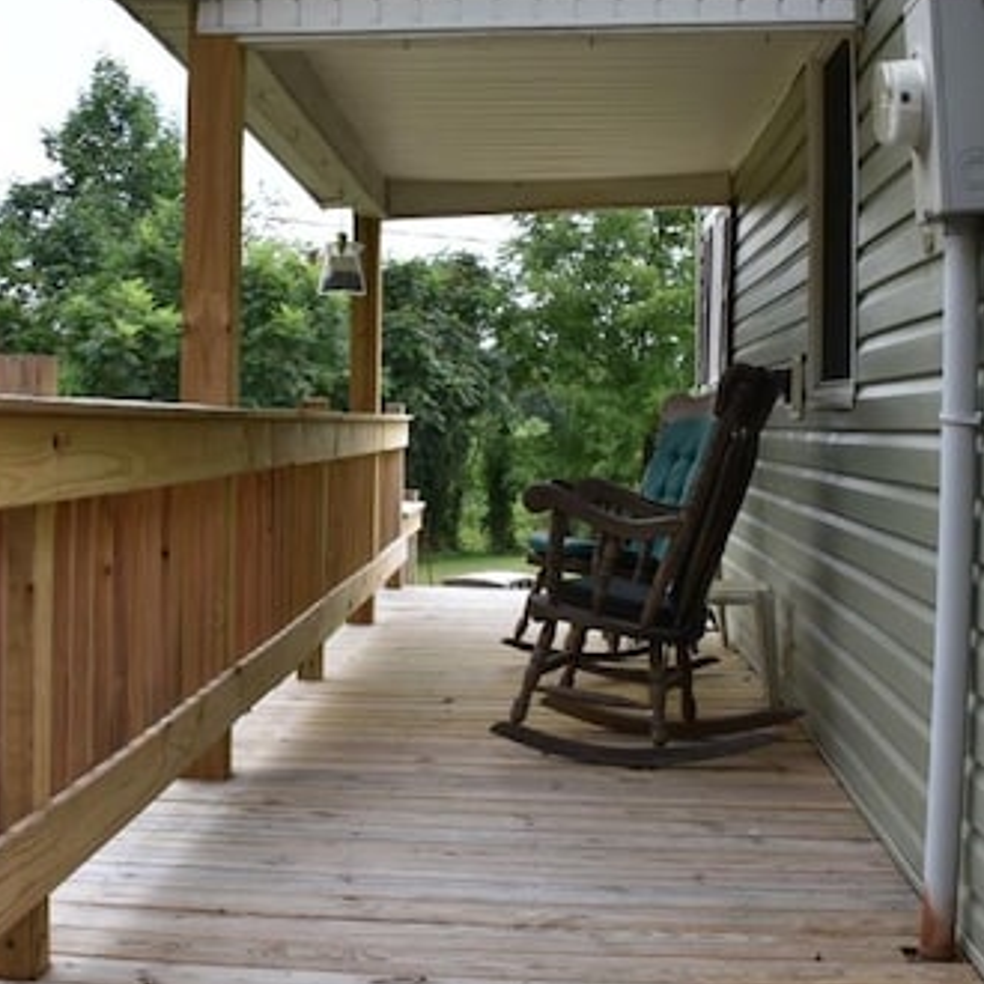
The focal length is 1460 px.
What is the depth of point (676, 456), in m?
5.211
